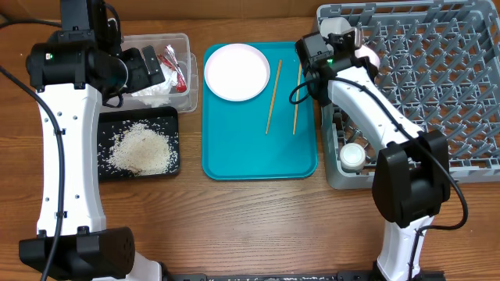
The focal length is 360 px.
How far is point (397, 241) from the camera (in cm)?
58.1
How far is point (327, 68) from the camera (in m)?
0.617
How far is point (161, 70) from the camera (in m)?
0.628
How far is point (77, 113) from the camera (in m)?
0.420
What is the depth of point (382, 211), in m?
0.544
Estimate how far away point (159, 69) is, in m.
0.627
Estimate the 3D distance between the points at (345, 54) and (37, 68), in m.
0.478
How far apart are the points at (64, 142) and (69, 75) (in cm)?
8.1
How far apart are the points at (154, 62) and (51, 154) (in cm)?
27.2
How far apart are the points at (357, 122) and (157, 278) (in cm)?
45.4
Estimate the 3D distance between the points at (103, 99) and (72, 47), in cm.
19.2
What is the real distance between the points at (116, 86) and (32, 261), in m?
0.283
